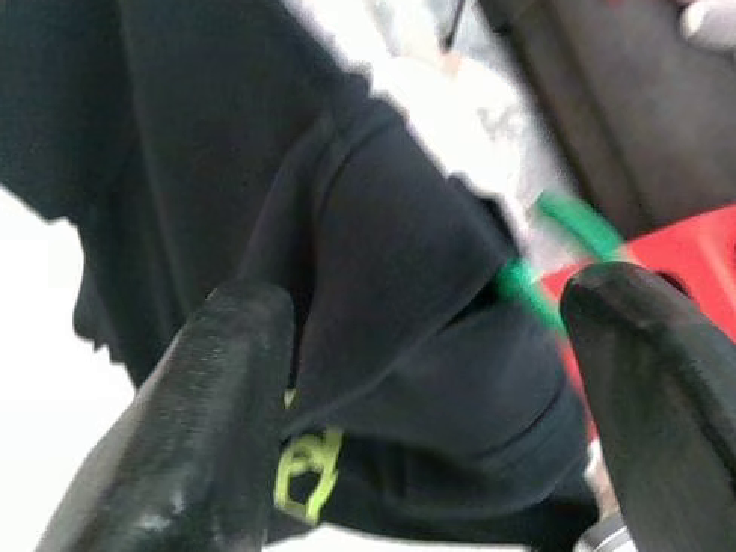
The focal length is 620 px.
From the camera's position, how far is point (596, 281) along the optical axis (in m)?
0.092

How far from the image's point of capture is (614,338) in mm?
82

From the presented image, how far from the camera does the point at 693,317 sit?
2.92 inches

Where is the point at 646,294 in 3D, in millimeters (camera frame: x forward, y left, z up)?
(81, -38, -3)

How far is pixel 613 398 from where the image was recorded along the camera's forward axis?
8.3 cm

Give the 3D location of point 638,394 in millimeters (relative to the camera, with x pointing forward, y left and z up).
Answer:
(74, -34, -15)

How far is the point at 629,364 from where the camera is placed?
0.077m

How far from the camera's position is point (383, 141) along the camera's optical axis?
134mm

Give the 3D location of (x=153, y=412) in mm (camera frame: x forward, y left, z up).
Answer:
(62, 22, -14)

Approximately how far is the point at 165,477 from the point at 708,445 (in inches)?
2.08

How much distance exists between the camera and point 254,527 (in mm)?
73

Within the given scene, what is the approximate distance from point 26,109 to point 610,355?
0.877 feet

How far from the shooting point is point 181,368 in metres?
0.068

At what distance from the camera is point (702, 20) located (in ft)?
3.684
